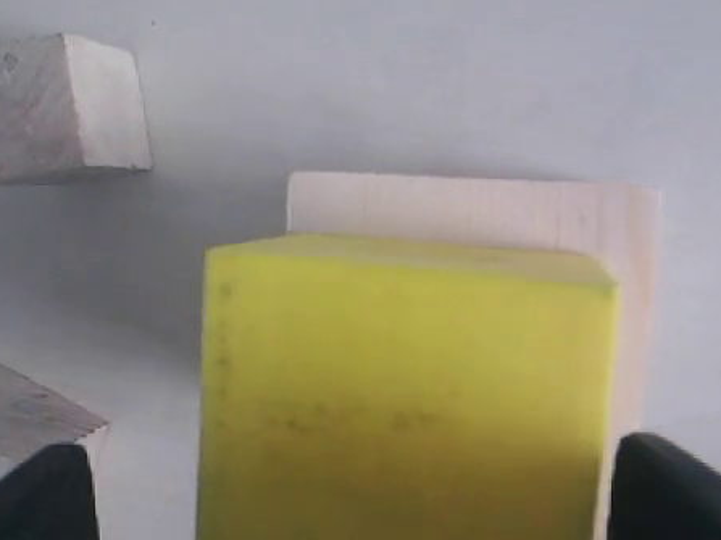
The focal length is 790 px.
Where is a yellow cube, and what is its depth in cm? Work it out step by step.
Position in the image: (407, 395)
Endpoints: (203, 441), (596, 474)
Size in the image = √((596 - 203)² + (474 - 441)²) = 394 px
Real size ≈ 5.8 cm
Distance = focal length × real size / size in the image = 790 × 5.8 / 394 = 11.6 cm
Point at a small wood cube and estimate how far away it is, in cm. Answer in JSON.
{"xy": [52, 107], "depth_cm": 23.6}
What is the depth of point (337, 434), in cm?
11.8
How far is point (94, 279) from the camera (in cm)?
28.5
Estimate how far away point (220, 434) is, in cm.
12.2
